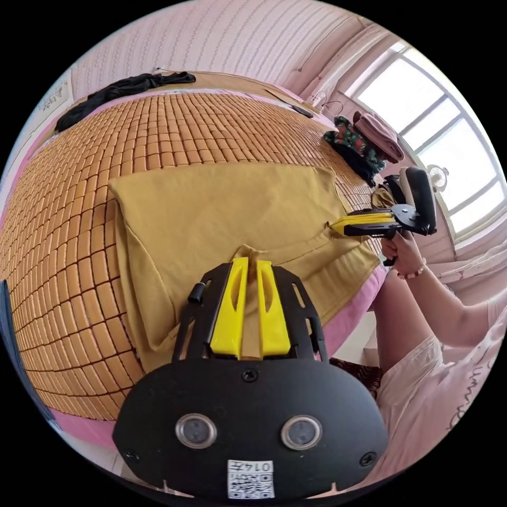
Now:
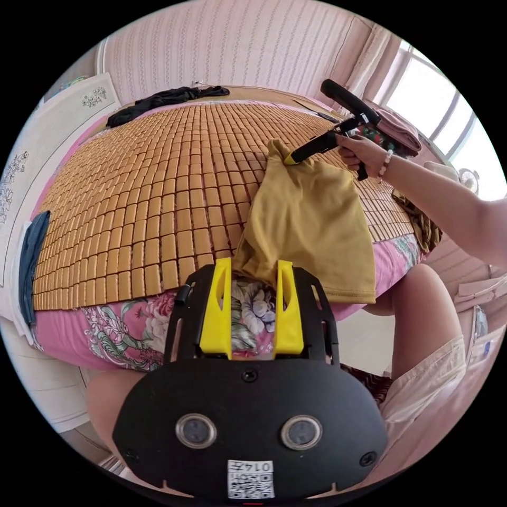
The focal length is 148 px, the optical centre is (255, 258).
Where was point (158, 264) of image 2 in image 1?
hidden
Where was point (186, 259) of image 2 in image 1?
hidden
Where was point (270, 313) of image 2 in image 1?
hidden
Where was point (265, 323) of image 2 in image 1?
hidden
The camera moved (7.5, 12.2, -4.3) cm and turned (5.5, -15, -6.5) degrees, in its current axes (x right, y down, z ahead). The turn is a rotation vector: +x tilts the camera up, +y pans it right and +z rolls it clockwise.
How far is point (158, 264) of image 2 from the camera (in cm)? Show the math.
Match in image 1: hidden, so can't triangulate
Estimated depth ≈ 17.8 cm
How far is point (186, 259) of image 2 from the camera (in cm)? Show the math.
Match in image 1: hidden, so can't triangulate
Estimated depth ≈ 18.5 cm
